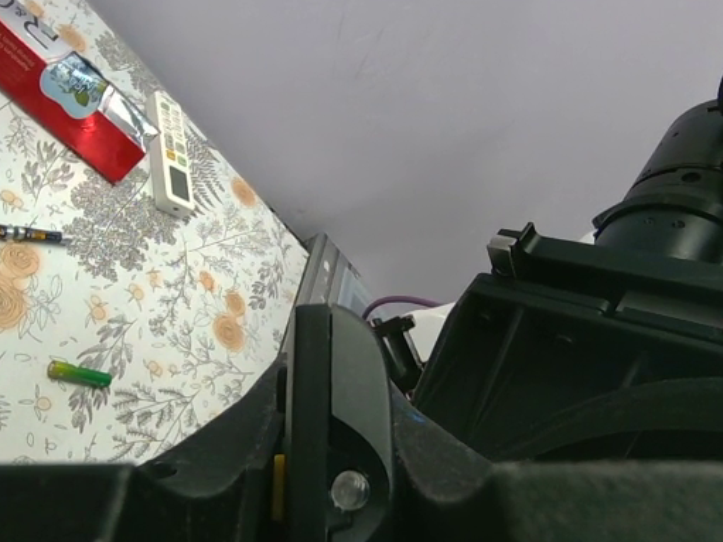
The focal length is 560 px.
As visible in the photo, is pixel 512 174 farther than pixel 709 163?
Yes

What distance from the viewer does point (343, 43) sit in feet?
2.14

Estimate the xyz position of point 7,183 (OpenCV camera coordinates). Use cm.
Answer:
(-26.4, -6.6, 40.3)

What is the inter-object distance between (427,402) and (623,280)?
74mm

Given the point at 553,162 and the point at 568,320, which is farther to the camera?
the point at 553,162

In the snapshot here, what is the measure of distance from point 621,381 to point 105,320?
0.37 metres

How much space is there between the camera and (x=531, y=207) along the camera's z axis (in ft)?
2.48

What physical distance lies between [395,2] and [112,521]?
673 millimetres

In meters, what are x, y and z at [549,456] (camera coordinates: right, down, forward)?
(0.059, 0.058, 0.172)

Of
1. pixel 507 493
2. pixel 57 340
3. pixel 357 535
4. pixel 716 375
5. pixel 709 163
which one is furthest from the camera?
pixel 57 340

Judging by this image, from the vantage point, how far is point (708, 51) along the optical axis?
0.63 meters

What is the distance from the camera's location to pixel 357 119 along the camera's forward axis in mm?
701

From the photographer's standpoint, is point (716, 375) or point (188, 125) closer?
point (716, 375)

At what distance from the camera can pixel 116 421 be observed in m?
0.38

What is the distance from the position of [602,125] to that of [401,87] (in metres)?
0.25

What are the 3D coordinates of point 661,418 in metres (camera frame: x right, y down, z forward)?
(0.083, 0.041, 0.155)

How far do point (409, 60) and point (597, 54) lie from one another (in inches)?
8.25

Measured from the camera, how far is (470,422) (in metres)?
0.18

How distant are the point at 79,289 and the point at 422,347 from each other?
0.948ft

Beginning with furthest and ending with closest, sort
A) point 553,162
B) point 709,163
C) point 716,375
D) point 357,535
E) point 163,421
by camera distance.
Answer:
point 553,162 → point 163,421 → point 709,163 → point 716,375 → point 357,535

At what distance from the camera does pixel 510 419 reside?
17.4 centimetres

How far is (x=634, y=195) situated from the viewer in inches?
8.49

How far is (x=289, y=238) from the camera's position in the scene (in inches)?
28.61
